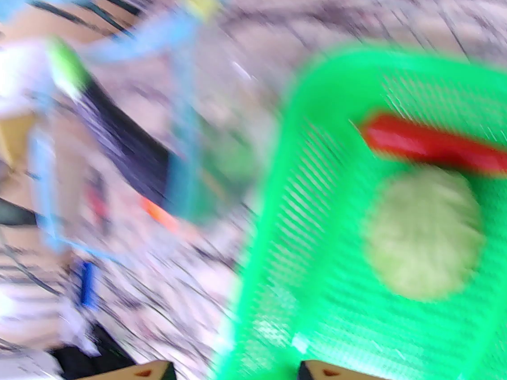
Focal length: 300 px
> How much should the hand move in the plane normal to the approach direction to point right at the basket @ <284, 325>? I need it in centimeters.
Aligning the claw with the basket @ <284, 325> in the gripper's frame takes 4.2 cm to the right and 14.9 cm down.
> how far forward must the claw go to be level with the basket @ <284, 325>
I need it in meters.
0.132 m ahead.
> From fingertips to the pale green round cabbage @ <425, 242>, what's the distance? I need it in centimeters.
My estimate: 14.4 cm.
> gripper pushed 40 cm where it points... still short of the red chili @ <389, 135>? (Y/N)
N
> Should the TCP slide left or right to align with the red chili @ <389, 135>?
For the red chili @ <389, 135>, it's right.
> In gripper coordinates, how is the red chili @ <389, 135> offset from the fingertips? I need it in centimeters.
The gripper should go 12.4 cm to the right, 3.0 cm up and 16.7 cm forward.
